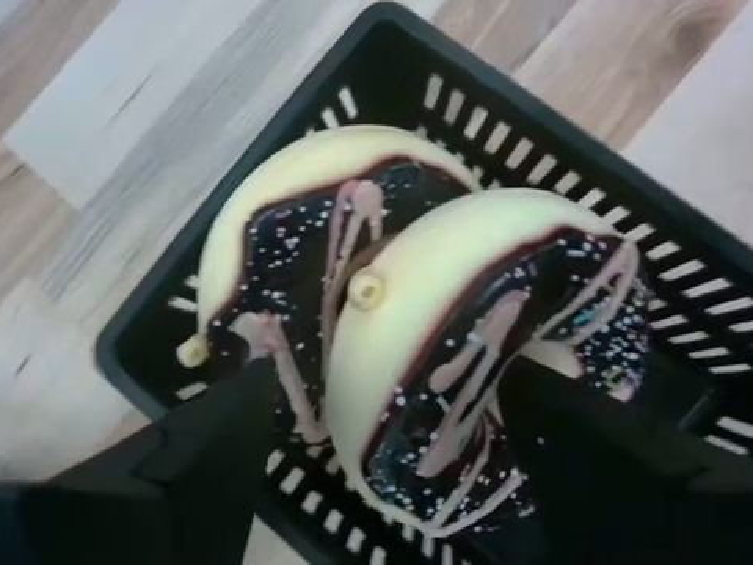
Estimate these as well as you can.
In the wrist camera view, aligning the jaws with the black slotted basket seen at 720,316 takes a move of eight centimetres to the right and one centimetre up.
The camera is separated from the black slotted basket seen at 720,316 by twelve centimetres.
